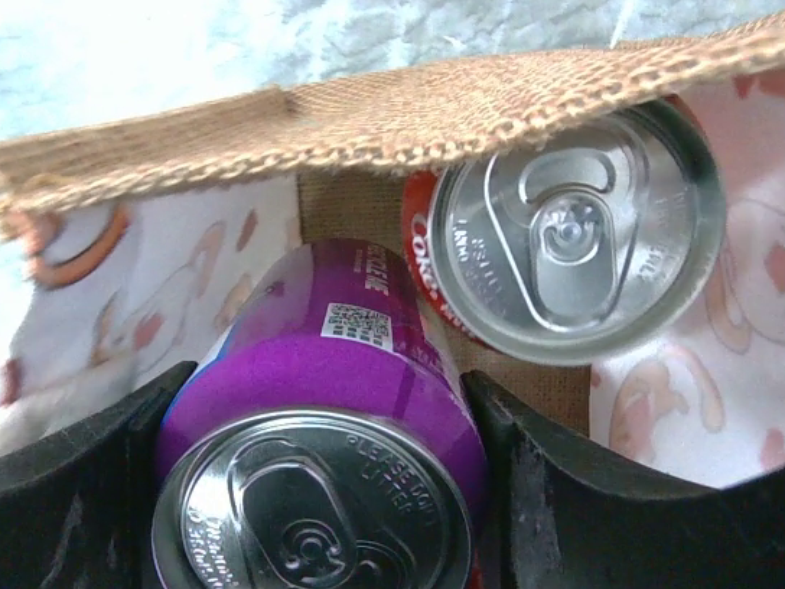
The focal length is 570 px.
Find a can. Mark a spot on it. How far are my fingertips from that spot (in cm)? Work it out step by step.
Where the fingertips would meet: at (343, 375), depth ≈ 14.9 cm
Can: at (564, 250), depth ≈ 10.7 cm
Ahead = object depth - fingertip depth = 10.7 - 14.9 = -4.2 cm
Right of the fingertips ≈ 4.3 cm
Down from the fingertips ≈ -2.8 cm
Straight-line distance = √(ahead² + right² + down²) = √((-4.2)² + 4.3² + (-2.8)²) = 6.6 cm
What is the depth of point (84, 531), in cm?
8.5
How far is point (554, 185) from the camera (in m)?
0.104
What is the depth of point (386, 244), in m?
0.226
